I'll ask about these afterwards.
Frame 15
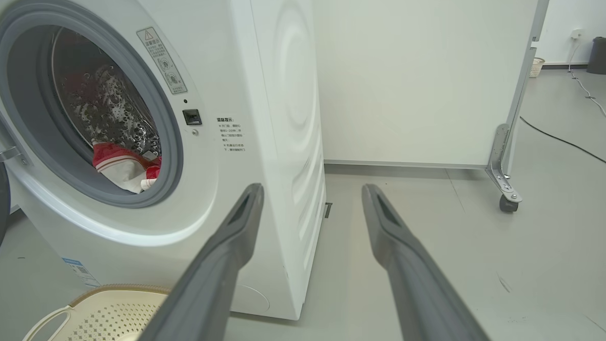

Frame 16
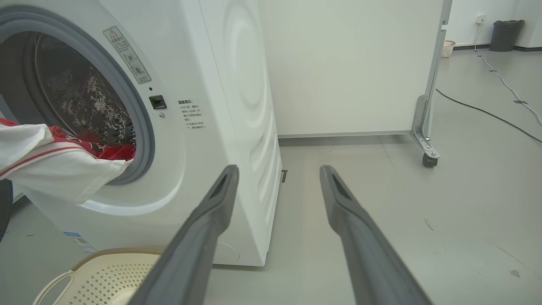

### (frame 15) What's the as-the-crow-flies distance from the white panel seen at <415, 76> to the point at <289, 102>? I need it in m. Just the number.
0.550

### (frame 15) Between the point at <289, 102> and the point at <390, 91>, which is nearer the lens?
point at <289, 102>

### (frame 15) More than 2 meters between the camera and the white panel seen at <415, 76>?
nope

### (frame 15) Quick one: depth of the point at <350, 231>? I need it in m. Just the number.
0.772

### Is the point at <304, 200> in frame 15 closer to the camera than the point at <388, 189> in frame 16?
yep

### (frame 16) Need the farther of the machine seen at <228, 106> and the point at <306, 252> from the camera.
point at <306, 252>

